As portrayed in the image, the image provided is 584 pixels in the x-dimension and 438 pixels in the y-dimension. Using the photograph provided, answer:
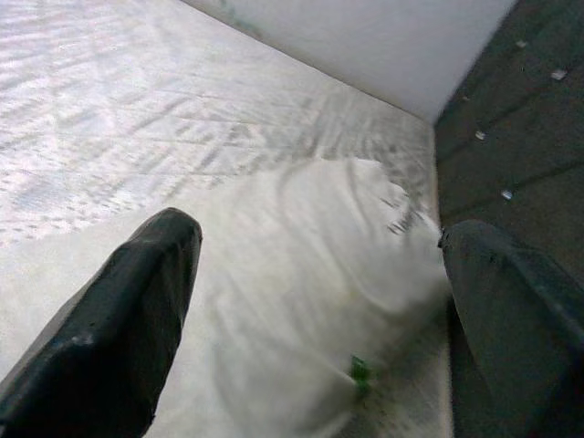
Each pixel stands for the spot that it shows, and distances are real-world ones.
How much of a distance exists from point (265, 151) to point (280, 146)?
2.03 inches

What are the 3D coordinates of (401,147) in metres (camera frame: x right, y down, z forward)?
(0.300, -0.194, 1.030)

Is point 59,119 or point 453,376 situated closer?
point 453,376

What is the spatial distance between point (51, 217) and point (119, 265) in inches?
20.65

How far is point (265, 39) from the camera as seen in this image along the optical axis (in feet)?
4.196

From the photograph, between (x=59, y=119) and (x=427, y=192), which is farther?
(x=427, y=192)

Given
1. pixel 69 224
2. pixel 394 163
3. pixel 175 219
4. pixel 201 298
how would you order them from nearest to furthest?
pixel 175 219, pixel 201 298, pixel 69 224, pixel 394 163

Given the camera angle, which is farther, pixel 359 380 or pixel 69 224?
pixel 69 224

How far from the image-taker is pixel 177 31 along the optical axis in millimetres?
1073

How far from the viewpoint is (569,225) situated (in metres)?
0.456

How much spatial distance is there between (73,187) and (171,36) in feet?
2.212

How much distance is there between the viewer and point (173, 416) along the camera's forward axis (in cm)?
26.4

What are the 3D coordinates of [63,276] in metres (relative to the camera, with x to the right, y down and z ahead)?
(-0.199, 0.051, 0.320)

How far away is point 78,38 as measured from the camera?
33.55 inches

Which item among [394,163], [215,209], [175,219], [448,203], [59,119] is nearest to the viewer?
[175,219]

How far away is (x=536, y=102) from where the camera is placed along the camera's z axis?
65.6 cm

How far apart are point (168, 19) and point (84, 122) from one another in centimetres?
62.4

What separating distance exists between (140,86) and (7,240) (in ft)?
1.534

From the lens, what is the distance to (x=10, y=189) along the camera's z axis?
0.510 meters

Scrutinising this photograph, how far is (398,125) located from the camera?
1127mm

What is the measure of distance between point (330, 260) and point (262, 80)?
778 mm

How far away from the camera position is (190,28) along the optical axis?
3.681ft

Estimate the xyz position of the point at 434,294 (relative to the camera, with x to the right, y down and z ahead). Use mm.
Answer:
(182, 100, 480)
